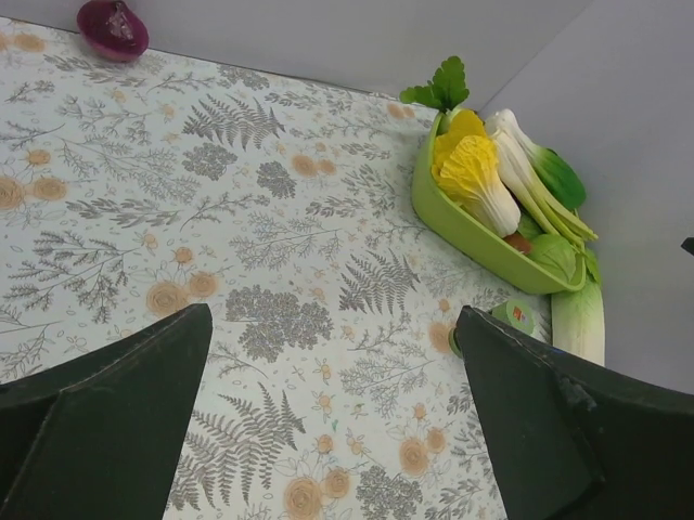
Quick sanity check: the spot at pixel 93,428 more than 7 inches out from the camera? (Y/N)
N

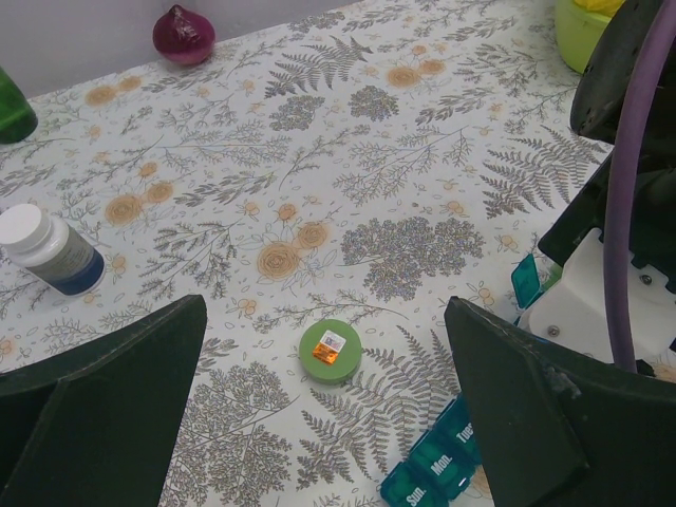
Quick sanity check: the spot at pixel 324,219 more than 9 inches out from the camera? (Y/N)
Y

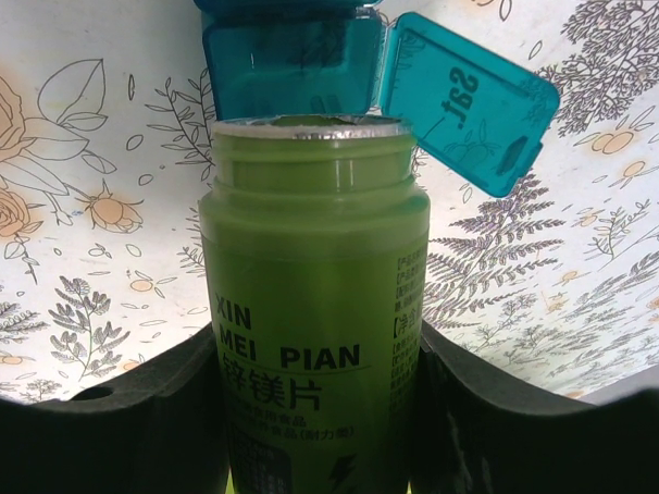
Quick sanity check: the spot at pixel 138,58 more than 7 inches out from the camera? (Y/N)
N

